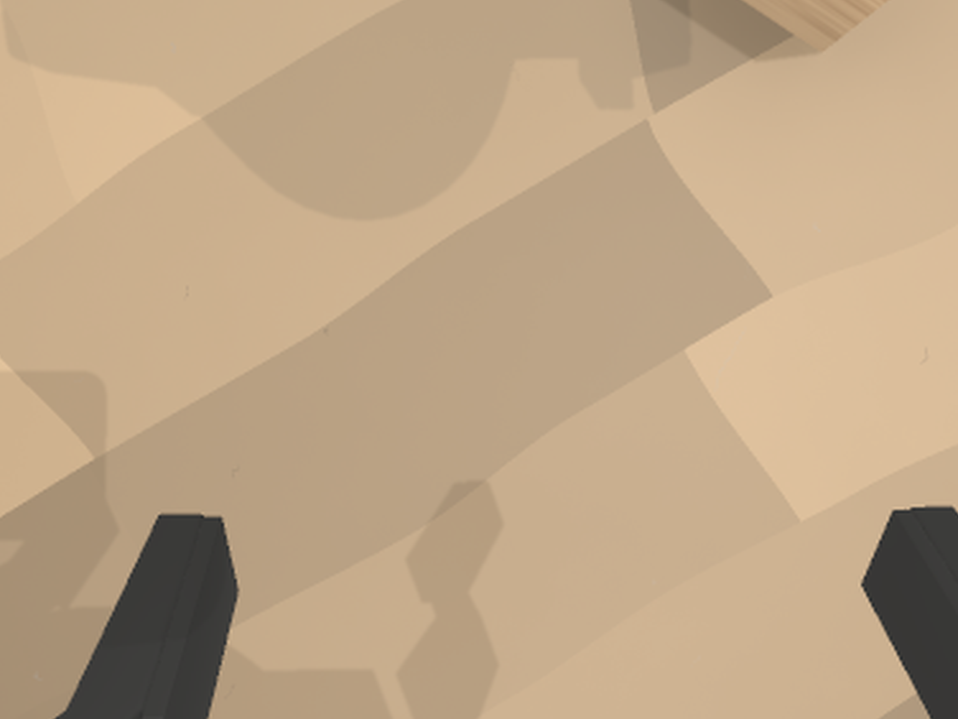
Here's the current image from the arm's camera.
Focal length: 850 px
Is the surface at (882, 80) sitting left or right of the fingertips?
right
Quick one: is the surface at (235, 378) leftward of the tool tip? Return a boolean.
true
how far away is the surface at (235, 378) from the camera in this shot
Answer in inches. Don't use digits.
eight inches
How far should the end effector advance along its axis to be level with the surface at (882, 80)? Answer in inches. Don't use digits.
five inches
